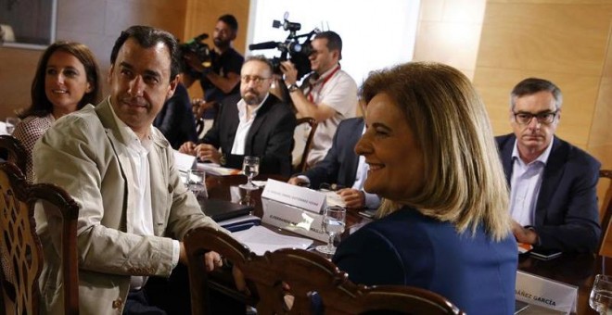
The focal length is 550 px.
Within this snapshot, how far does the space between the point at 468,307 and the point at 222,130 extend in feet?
9.35

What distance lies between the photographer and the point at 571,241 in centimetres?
193

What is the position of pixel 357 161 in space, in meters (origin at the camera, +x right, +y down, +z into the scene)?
(0.28, 0.02, 2.96)

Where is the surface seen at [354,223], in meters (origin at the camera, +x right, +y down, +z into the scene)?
(0.18, 0.24, 1.97)

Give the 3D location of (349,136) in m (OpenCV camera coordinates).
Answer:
(0.24, -0.12, 3.01)

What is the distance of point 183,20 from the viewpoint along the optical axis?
6207 millimetres

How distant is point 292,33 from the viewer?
4297 millimetres

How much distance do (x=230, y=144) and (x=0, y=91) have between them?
2.68 m

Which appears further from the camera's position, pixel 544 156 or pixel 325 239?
pixel 544 156

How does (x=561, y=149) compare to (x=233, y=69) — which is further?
(x=233, y=69)

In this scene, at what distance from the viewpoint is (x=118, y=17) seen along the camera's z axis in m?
5.56

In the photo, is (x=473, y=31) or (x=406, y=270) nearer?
(x=406, y=270)

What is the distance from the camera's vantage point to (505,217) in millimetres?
1064

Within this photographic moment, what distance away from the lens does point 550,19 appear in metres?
3.61

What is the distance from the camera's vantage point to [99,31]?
5445 millimetres

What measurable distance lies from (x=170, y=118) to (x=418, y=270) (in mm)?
2821

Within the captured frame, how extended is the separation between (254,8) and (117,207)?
4.80m

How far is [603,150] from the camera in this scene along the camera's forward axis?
142 inches

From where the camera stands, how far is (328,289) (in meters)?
0.70

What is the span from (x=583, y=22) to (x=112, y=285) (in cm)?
332

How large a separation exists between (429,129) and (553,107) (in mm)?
1449

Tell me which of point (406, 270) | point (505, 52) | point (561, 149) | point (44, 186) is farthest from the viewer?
point (505, 52)

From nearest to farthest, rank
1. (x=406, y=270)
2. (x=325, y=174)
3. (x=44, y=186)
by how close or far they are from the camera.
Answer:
(x=406, y=270) < (x=44, y=186) < (x=325, y=174)
